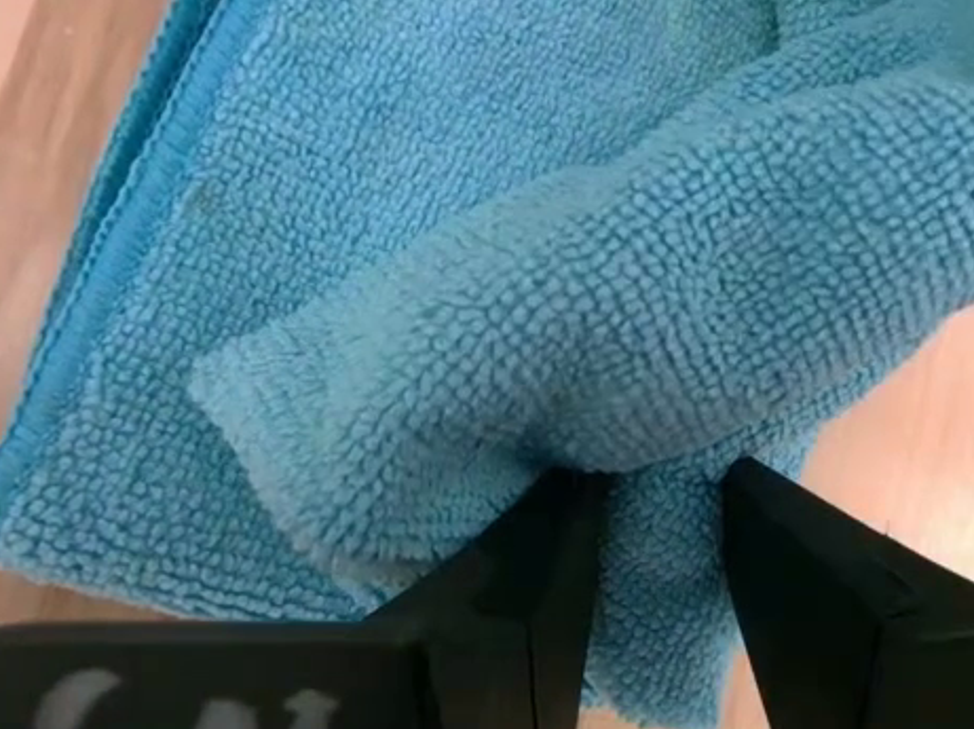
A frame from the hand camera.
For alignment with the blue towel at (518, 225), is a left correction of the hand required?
yes
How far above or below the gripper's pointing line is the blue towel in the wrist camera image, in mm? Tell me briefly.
Looks like 43 millimetres up.
